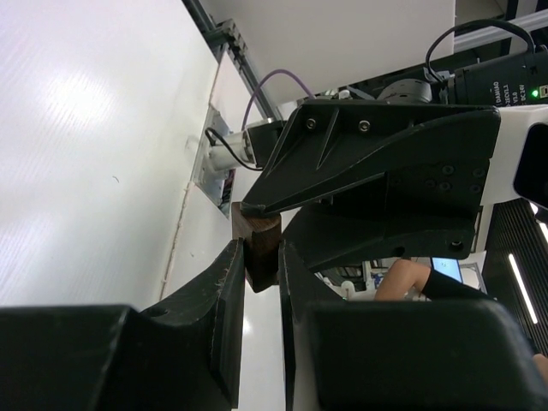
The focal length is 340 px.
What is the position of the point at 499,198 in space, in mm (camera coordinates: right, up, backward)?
(128, 4, -191)

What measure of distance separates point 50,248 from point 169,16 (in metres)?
0.472

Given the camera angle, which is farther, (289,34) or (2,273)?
(289,34)

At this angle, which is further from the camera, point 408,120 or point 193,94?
point 193,94

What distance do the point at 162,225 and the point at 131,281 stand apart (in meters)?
0.099

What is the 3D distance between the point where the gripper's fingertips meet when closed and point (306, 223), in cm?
5.7

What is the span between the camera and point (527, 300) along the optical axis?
8.734ft

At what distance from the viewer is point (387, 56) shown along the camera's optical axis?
95.9cm

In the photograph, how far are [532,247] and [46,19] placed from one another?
11.762ft

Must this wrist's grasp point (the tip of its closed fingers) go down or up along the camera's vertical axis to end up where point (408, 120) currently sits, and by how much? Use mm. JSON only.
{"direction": "up", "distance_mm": 62}

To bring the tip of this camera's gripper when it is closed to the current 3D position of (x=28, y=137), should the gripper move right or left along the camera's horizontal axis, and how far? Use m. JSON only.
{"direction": "left", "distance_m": 0.238}

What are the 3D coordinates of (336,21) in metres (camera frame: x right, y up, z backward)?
(0.157, 0.484, -0.876)

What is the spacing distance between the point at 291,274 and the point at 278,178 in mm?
65

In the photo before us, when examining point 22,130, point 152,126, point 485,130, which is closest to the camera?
point 485,130

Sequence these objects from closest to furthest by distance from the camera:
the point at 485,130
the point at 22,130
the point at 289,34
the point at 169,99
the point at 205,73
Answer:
1. the point at 485,130
2. the point at 22,130
3. the point at 169,99
4. the point at 205,73
5. the point at 289,34

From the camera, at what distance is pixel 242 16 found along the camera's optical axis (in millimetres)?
878

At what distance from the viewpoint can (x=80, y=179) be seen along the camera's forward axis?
0.373 metres

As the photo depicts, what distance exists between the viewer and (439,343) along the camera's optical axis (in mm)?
32

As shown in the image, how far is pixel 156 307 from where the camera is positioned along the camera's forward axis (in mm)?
75

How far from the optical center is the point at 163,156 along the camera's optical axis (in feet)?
1.704

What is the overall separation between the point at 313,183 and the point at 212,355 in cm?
9.7

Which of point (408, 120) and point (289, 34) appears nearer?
point (408, 120)

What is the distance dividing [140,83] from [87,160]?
0.566 ft

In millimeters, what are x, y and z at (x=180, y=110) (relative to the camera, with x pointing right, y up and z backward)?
(-170, 166, -585)

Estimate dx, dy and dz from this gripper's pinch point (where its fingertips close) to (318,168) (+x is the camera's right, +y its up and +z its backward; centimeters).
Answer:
(2.6, 3.6, -1.0)

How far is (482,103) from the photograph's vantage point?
222 mm

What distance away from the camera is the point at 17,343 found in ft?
0.104
